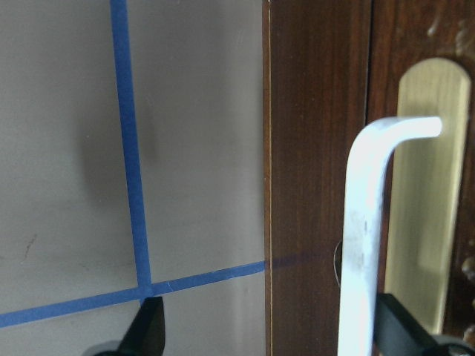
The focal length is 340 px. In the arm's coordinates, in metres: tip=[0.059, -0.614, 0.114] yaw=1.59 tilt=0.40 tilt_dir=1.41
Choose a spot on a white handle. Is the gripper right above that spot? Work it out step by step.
White handle: pixel (375, 144)
Where the gripper would land: (198, 228)
Error right in the image ≈ 0.023 m
Error up in the image ≈ 0.076 m
Image right, in the arm's axes = (cos(yaw), sin(yaw)) = (cos(1.59), sin(1.59)) = (-0.019, 1.000)
Image up, in the arm's axes = (-sin(yaw), cos(yaw)) = (-1.000, -0.019)
Move = error right × image right + error up × image up = 0.023 × (-0.019, 1.000) + 0.076 × (-1.000, -0.019) = (-0.076, 0.022) m
Goal = tip + move = (0.059, -0.614) + (-0.076, 0.022) = (-0.017, -0.592) m
Length of the move = √((-0.076)² + 0.022²) = 0.079 m
Lined up (within 0.02 m)? 0.079 ≥ 0.02, so no
